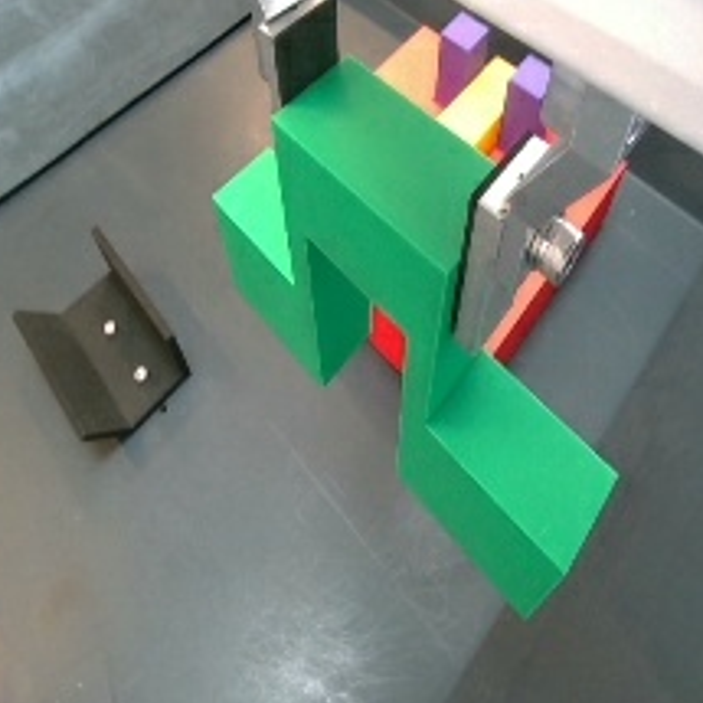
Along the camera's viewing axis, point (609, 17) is 62 millimetres out.
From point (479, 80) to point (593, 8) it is 418 millimetres.
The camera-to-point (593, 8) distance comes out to 62 millimetres.
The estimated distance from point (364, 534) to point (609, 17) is 343 millimetres.
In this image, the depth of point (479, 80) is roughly 444 millimetres.
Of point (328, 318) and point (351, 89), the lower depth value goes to point (351, 89).
